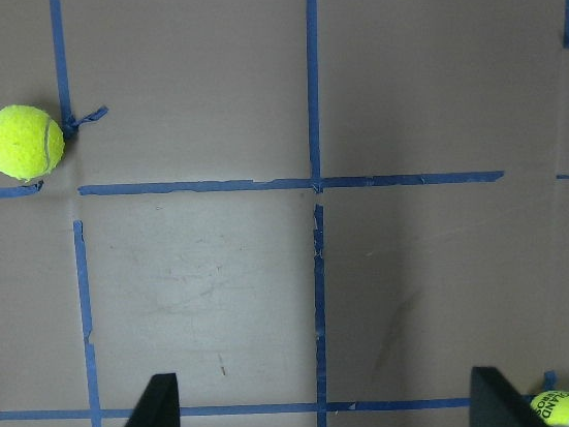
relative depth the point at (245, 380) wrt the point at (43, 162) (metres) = 0.082
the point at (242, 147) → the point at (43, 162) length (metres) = 0.178
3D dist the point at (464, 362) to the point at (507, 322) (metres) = 0.061
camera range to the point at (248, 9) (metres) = 0.445
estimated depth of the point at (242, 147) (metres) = 0.465
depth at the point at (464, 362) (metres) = 0.501
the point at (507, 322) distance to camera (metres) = 0.494
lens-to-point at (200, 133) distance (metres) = 0.463
